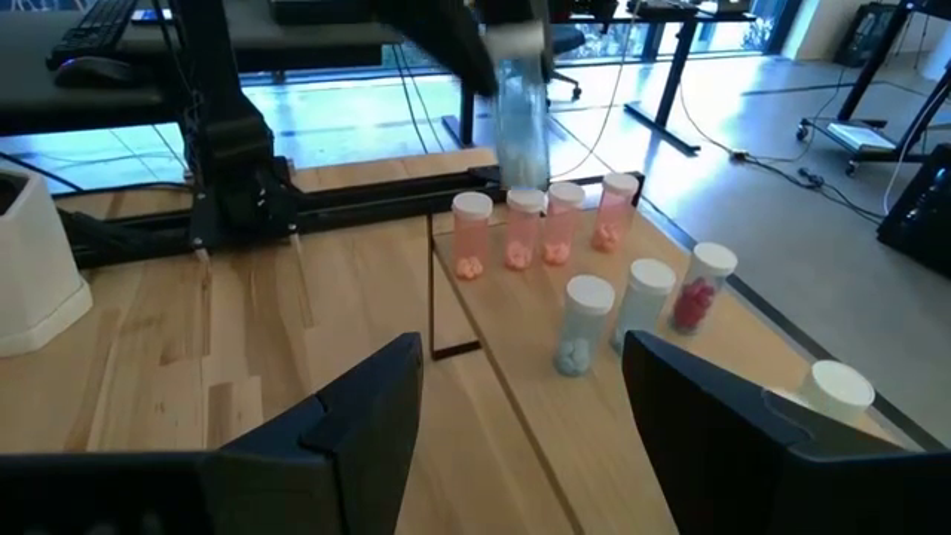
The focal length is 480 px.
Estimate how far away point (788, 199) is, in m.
2.55
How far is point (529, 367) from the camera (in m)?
0.30
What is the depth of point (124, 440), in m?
0.40
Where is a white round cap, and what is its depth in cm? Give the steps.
Position in the image: (589, 289)
Endpoints: (568, 294), (614, 294)
Apparent size = 614 - 568 = 46 px
Actual size ≈ 2.6 cm
Distance = focal length × actual size / apparent size = 480 × 2.6 / 46 = 27.1 cm
